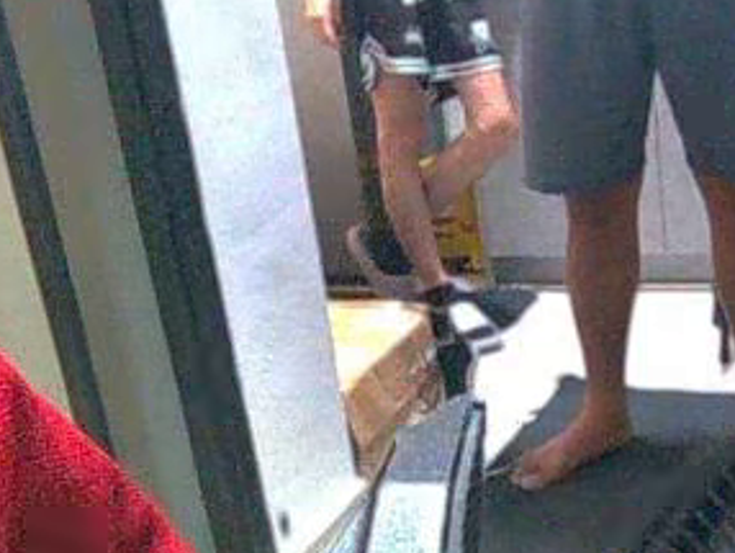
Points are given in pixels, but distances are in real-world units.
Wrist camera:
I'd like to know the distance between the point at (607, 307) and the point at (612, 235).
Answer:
around 0.11m
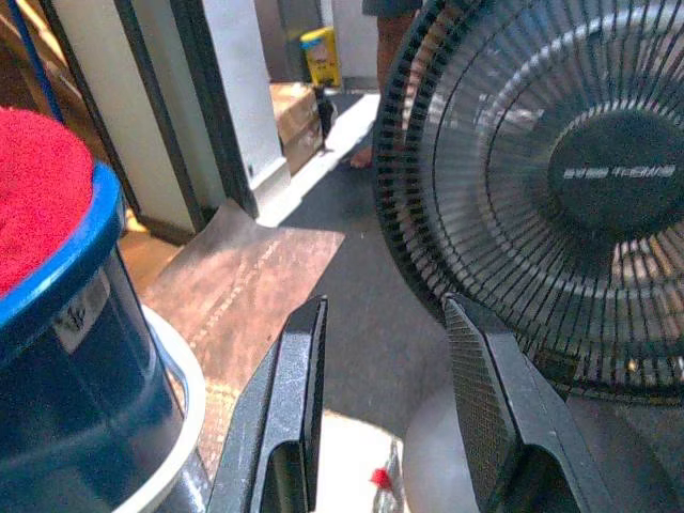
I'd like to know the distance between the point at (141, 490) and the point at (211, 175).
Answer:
around 0.94m
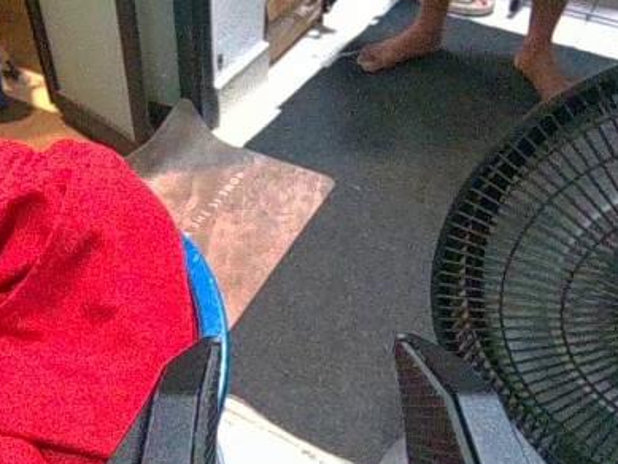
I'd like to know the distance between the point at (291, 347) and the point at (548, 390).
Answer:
around 0.53m
